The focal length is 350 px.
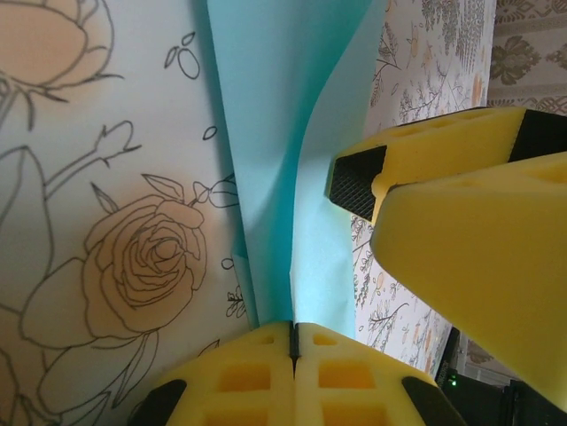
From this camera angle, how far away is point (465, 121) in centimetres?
10.6

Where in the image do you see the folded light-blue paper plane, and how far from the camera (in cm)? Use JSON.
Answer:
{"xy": [274, 132], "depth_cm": 8.5}

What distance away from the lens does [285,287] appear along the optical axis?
0.10 meters

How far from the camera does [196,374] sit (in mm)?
65

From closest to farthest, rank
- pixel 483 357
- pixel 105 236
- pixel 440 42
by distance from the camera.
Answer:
1. pixel 105 236
2. pixel 440 42
3. pixel 483 357

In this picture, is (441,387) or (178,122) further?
(441,387)

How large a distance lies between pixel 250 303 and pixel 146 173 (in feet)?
0.15

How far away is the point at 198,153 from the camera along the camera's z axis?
7.0 cm

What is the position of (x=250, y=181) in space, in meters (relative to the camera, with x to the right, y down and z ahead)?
(-0.008, -0.007, 0.081)

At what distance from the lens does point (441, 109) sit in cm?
25.4

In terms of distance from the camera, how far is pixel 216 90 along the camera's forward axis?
0.07 meters

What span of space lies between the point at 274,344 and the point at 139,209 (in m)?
0.04

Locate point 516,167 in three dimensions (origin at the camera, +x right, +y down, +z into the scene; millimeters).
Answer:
(42, -8, 62)

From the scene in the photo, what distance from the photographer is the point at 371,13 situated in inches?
4.58

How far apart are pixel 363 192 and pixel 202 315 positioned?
0.195 ft

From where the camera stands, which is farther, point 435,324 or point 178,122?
point 435,324

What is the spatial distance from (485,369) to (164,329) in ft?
2.74

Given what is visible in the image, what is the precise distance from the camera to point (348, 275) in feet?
0.42
